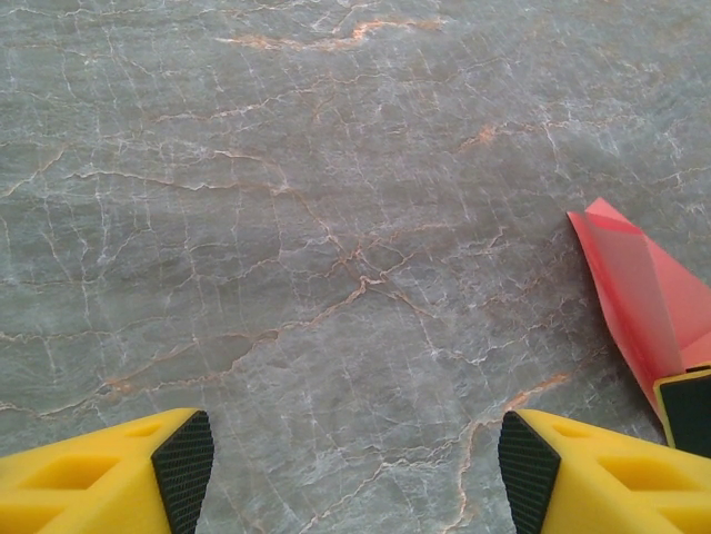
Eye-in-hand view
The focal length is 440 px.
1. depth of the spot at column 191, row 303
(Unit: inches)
7.9in
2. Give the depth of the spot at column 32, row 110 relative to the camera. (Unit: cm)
20.6cm
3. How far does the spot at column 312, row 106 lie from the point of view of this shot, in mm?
264mm
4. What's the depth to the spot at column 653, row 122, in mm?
388mm
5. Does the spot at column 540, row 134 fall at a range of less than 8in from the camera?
nope
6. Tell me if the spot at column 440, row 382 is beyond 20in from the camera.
nope
